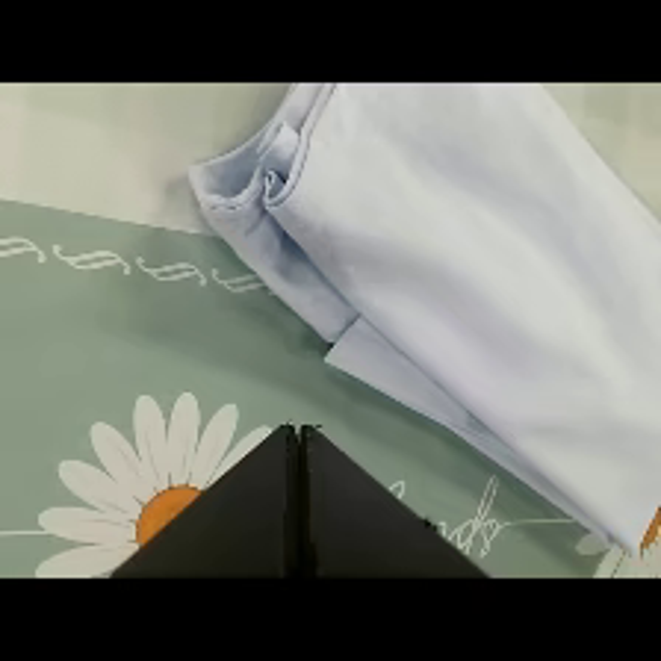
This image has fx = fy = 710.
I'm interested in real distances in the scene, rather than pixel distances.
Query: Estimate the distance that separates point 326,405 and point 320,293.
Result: My estimate is 0.055 m.
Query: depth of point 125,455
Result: I'd say 0.302 m.
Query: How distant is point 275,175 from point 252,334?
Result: 0.076 m or so.
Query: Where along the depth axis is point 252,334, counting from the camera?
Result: Approximately 0.330 m.
